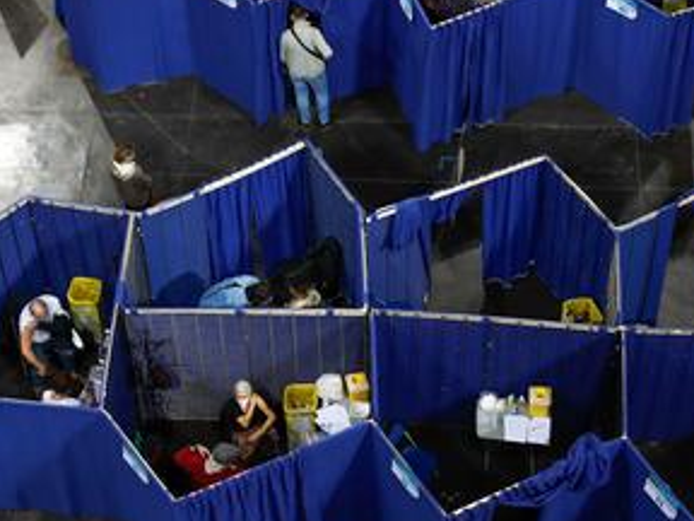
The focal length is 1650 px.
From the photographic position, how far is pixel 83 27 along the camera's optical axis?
1800 cm

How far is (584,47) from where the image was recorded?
1773 centimetres

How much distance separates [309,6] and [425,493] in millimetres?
6144

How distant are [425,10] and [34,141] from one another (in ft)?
14.8

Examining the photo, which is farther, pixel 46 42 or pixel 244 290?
pixel 46 42

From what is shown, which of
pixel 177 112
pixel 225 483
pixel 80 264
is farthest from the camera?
pixel 177 112

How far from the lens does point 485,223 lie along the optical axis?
15647mm

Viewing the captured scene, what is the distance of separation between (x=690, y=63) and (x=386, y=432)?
5.34 m

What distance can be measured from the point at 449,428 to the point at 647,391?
6.17 feet

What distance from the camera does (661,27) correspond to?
657 inches

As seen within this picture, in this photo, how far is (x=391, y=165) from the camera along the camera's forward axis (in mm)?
17647

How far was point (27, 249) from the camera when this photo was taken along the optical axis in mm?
15221

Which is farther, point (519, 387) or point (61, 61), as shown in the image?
point (61, 61)

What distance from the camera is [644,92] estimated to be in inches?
685

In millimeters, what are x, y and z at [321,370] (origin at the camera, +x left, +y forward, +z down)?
(226, 14649, 968)

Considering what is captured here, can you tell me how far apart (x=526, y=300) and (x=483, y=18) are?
9.58ft

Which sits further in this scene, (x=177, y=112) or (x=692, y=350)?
(x=177, y=112)

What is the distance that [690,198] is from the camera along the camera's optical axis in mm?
14943

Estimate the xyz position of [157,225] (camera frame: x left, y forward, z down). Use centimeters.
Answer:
(171, 1489, -32)

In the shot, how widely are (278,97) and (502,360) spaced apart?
496 centimetres

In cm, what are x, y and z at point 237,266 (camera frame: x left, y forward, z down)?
(106, 1585, 6)

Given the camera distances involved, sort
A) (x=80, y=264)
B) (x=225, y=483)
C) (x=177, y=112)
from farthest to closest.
(x=177, y=112), (x=80, y=264), (x=225, y=483)

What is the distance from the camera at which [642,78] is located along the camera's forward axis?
56.8 ft
